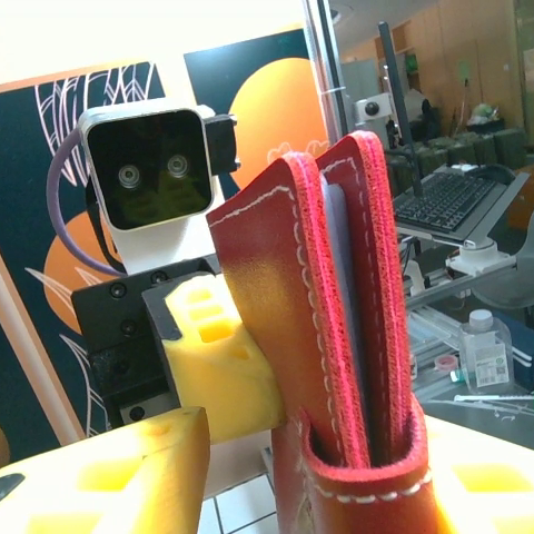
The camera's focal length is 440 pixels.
the card holder at (x=267, y=267) distance from fingertips:
1.5 inches
